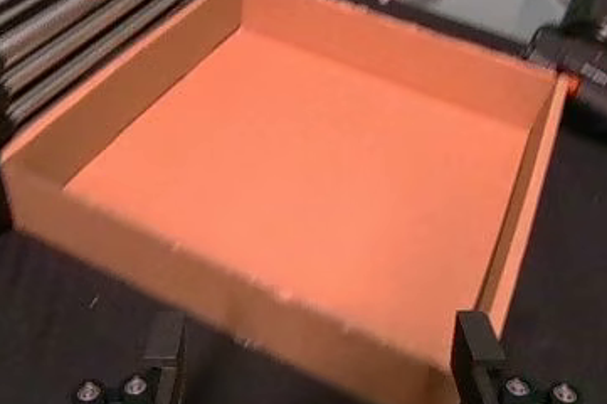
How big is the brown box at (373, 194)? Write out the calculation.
True size ≈ 20.2 cm
Edges: (111, 63), (519, 267)
Apparent size = √((519 − 111)² + (267 − 63)²) = 456 px
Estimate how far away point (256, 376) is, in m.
0.242
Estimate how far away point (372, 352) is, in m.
0.219
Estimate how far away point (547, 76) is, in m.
0.350
